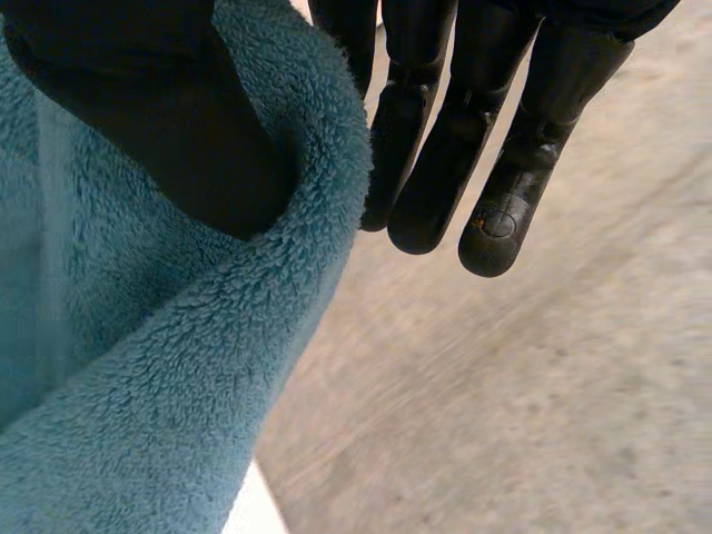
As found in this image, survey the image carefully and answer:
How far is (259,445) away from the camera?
25.09 inches

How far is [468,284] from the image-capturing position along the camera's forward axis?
2.010 ft

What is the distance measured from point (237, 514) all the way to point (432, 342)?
0.326m

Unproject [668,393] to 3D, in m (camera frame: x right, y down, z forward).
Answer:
(0.358, 0.147, 0.491)

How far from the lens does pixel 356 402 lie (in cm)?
61.1

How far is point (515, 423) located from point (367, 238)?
33.3 centimetres

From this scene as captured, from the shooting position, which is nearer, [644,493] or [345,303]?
[644,493]

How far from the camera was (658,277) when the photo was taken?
1.750 ft

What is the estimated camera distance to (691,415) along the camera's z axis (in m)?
0.477

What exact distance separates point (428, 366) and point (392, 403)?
7.1 centimetres

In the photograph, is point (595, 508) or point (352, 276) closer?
point (595, 508)

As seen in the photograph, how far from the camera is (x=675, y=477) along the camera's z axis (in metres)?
0.464

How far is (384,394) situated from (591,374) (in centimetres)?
26.0

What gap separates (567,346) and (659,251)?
16.4 cm

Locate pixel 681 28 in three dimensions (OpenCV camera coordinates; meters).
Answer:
(0.475, -0.339, 0.627)

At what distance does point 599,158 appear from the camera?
0.607 meters

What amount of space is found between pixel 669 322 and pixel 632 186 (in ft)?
0.604

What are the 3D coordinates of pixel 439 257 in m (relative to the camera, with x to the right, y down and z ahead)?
(0.128, -0.008, 0.641)

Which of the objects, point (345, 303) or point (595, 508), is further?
point (345, 303)

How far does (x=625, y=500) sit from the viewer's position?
0.472 m

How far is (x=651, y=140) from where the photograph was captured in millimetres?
590
